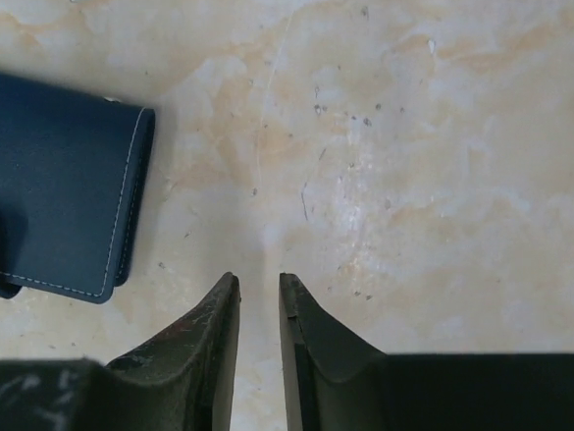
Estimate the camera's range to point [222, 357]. 96 millimetres
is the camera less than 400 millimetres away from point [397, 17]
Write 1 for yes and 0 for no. 1
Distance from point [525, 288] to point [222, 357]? 159 millimetres
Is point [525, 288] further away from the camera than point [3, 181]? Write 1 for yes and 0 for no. 1
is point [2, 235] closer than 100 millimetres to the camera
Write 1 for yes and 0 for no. 0
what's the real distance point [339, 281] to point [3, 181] 139 millimetres
